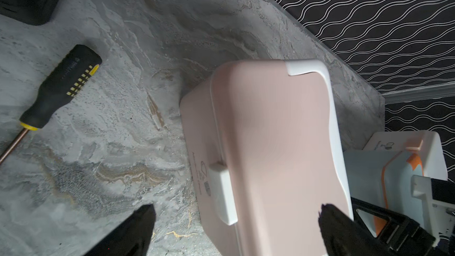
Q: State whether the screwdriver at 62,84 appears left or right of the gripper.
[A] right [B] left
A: B
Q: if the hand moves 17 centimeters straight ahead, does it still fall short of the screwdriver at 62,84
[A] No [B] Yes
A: A
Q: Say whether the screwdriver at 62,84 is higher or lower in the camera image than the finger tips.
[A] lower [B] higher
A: B
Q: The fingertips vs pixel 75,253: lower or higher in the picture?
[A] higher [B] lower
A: A
